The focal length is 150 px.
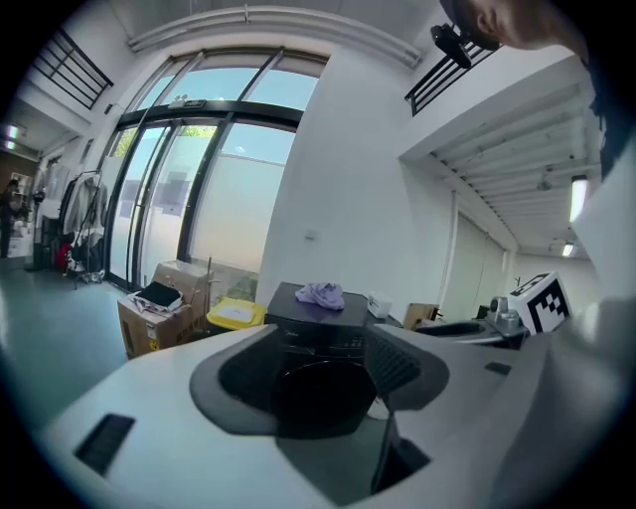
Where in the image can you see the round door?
(320, 393)

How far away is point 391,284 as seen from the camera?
4.902 feet

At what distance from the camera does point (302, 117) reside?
3.968ft

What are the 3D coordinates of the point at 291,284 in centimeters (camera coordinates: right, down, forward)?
(-18.6, 20.7, 94.4)

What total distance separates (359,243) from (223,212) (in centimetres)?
143.8

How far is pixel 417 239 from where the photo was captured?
156.2cm

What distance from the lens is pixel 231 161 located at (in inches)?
54.84

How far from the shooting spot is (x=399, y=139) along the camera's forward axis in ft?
4.765

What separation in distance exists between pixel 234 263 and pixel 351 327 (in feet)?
4.509

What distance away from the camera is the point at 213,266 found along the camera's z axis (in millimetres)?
1391

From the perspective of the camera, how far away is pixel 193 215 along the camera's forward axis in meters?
1.292

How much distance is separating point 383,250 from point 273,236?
106.4cm

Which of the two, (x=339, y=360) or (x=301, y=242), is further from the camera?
(x=301, y=242)

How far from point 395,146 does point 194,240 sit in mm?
2513

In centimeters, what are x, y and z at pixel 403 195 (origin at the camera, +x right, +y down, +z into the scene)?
(93.8, -64.9, 149.7)

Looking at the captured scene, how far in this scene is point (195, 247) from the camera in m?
1.338

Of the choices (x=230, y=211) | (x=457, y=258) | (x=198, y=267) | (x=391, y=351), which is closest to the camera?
(x=391, y=351)

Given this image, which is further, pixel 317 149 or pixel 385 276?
pixel 385 276
